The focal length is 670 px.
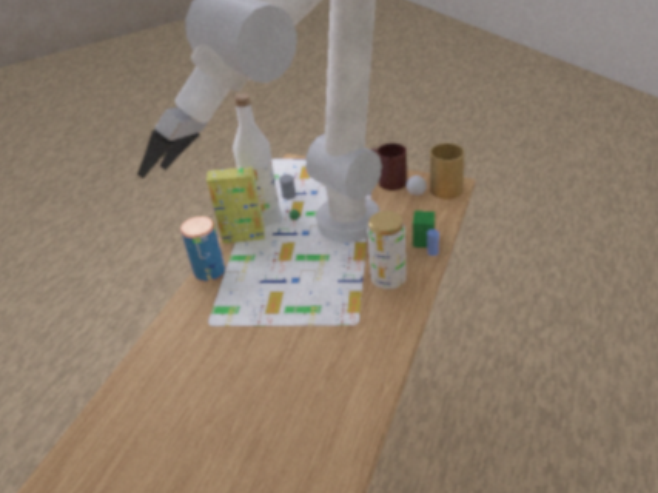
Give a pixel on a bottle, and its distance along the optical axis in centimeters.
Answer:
[258,159], 145.1 centimeters

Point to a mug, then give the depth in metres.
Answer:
[447, 171], 1.533 metres

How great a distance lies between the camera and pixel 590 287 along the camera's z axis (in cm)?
220.4

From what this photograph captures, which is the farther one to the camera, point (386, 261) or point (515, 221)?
point (515, 221)

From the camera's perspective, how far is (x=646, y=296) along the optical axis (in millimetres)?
2141

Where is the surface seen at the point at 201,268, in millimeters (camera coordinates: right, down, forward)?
(-256, 46, 1400)

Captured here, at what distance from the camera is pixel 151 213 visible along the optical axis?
9.154 ft

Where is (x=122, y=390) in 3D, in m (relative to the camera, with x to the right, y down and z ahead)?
(-0.356, 0.252, 1.215)

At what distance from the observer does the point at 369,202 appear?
60.33 inches

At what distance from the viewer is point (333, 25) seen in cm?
126.6

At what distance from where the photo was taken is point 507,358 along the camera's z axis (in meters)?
1.997

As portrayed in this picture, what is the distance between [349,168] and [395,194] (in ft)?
0.930

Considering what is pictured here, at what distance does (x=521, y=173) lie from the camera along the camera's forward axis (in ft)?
9.167

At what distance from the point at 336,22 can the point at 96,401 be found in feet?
2.619

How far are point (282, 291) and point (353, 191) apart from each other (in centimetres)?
25.3

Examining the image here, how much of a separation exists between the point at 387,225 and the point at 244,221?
363 millimetres

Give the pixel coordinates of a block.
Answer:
[421,227]

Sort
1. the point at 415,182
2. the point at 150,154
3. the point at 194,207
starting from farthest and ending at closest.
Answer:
1. the point at 194,207
2. the point at 415,182
3. the point at 150,154

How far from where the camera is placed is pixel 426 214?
4.682 feet

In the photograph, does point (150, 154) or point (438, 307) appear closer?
point (150, 154)
